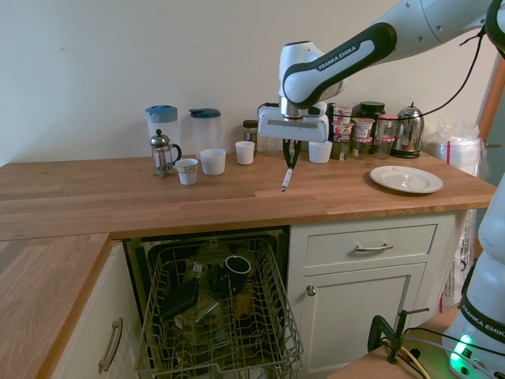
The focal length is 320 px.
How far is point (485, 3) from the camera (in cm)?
49.1
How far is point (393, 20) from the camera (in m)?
0.562
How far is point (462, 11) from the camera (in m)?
0.506
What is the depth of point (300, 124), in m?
0.869
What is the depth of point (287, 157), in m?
0.938
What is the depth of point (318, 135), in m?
0.866
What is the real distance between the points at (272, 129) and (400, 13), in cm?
42.3
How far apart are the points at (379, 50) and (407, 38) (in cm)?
4.9
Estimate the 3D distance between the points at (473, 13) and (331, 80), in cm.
24.5
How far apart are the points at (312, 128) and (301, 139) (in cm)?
4.5
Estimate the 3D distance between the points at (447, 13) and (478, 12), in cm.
4.4
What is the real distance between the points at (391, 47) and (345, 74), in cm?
9.2
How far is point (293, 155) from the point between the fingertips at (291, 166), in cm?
4.2
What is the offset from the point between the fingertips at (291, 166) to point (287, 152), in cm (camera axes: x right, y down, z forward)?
-1.5, -3.7, -3.1
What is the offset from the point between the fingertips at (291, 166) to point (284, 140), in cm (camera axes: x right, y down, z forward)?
-2.6, -7.2, -4.9
